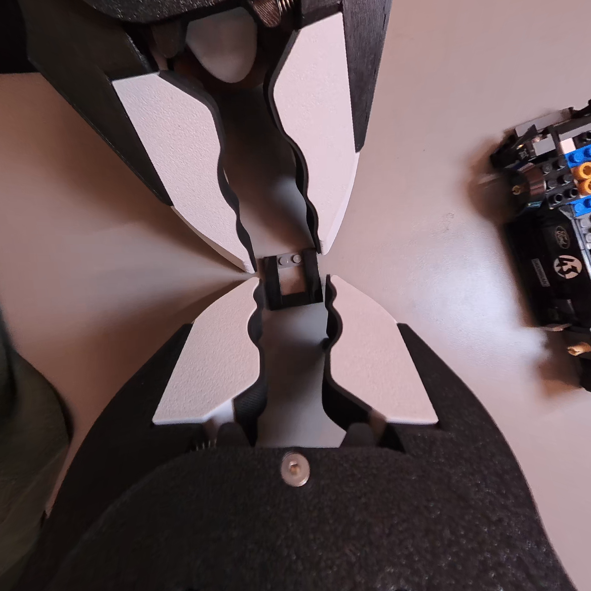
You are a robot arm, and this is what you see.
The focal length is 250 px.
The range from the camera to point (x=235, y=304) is 10.4 centimeters.
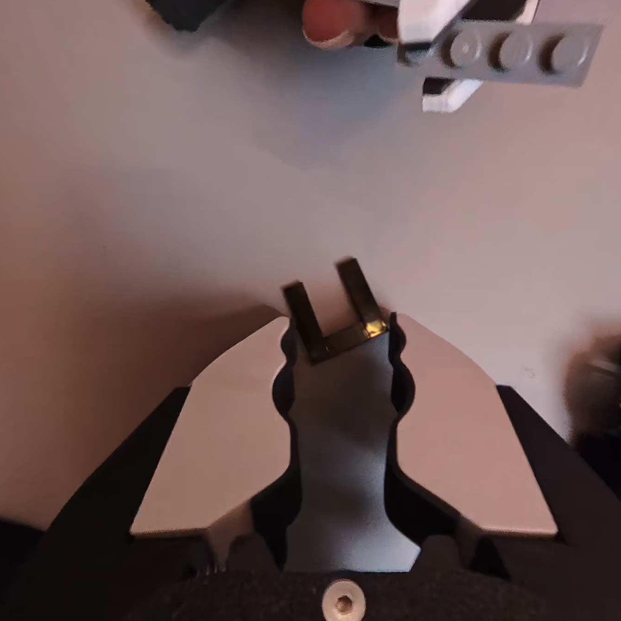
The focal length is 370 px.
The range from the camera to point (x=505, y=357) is 14.2 centimeters.
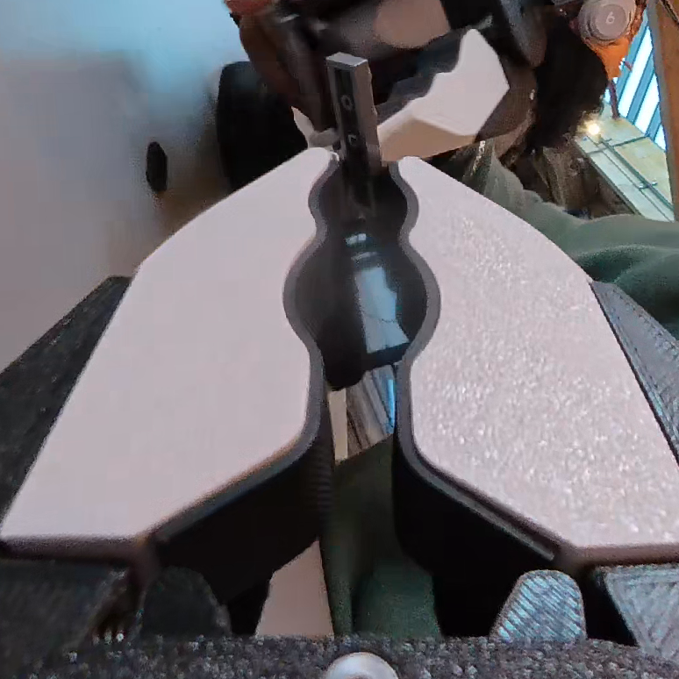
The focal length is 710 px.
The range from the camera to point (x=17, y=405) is 7.9 centimeters.
